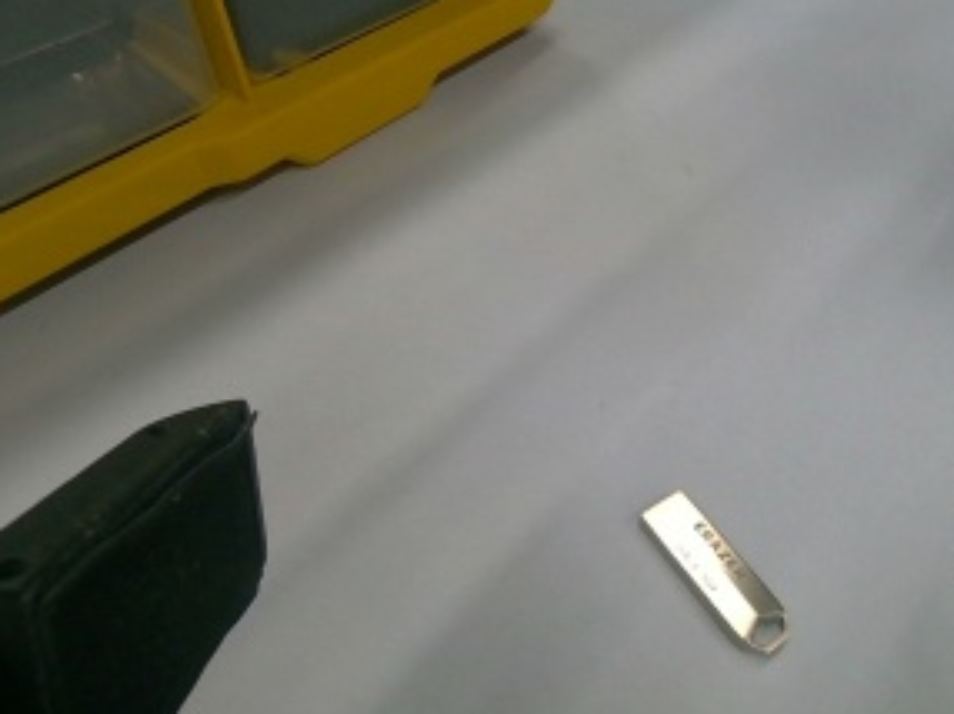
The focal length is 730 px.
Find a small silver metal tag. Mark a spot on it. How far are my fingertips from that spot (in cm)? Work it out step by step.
Where the fingertips would meet: pixel (599, 428), depth: about 11.4 cm
Small silver metal tag: pixel (715, 568), depth: about 15.5 cm
Ahead = object depth - fingertip depth = 15.5 - 11.4 = 4.1 cm
Right of the fingertips: about 2.9 cm
Down from the fingertips: about 3.3 cm
Straight-line distance = sqrt(ahead^2 + right^2 + down^2) = sqrt(4.1^2 + 2.9^2 + 3.3^2) = 6.0 cm
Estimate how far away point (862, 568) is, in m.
0.159
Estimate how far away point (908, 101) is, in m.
0.268
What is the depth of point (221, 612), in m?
0.078
